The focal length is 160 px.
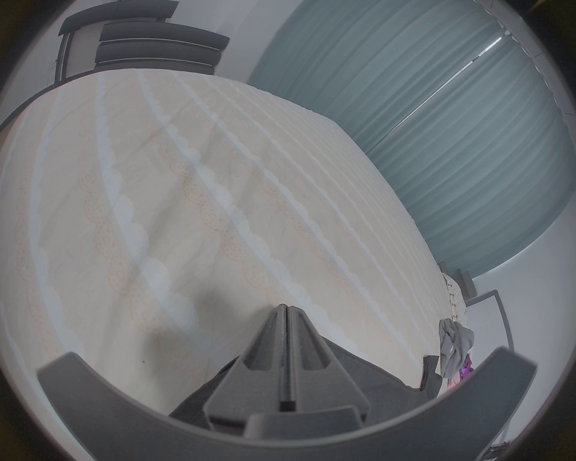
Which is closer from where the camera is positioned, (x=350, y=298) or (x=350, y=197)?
(x=350, y=298)

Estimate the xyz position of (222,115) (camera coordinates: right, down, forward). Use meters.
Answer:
(-0.104, -0.184, 0.202)

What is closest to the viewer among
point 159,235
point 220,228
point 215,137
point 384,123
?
point 159,235

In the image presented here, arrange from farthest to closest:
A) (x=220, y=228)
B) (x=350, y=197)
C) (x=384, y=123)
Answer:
1. (x=384, y=123)
2. (x=350, y=197)
3. (x=220, y=228)

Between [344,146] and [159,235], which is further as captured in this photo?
[344,146]

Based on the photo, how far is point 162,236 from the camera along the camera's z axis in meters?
0.09

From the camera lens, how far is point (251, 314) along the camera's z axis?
0.335 feet

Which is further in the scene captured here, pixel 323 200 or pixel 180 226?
pixel 323 200

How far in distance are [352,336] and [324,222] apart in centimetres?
14.4

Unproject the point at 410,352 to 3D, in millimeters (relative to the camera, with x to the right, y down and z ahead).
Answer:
(221, 218, 187)

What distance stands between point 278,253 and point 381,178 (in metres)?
0.91

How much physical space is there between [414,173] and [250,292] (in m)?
1.55

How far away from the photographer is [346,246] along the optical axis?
0.21 m

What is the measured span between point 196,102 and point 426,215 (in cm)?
168.4

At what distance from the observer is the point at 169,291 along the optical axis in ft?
0.26

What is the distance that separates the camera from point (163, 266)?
0.08m

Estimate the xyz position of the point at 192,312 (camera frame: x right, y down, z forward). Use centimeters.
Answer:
(-6.0, 5.1, 8.2)

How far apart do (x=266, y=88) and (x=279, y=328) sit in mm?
2310

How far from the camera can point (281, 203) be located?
17.5cm

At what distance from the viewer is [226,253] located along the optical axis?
114 millimetres

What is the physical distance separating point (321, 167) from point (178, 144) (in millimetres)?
248

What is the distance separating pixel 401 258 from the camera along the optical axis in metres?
0.34

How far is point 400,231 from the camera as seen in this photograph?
0.45 metres
